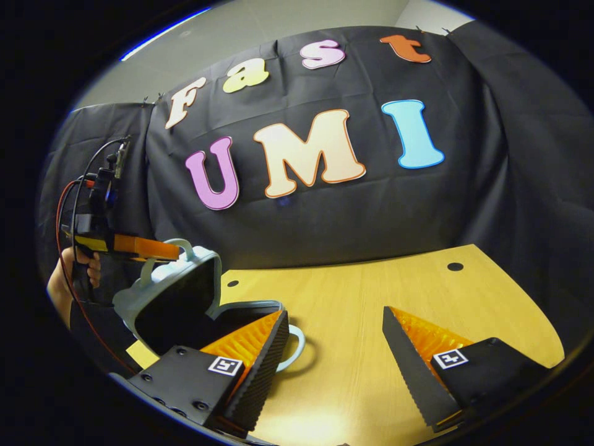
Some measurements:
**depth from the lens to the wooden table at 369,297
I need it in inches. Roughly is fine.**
Roughly 20 inches from the viewpoint.

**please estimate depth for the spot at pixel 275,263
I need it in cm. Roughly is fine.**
It's 83 centimeters away.

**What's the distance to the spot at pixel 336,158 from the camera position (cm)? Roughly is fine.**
That's 67 centimeters.

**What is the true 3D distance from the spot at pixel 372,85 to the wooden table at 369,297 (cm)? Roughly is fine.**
My estimate is 88 centimeters.

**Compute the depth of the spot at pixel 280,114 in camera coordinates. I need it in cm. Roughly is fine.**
Roughly 67 centimeters.

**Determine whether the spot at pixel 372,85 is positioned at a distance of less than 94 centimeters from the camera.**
Yes

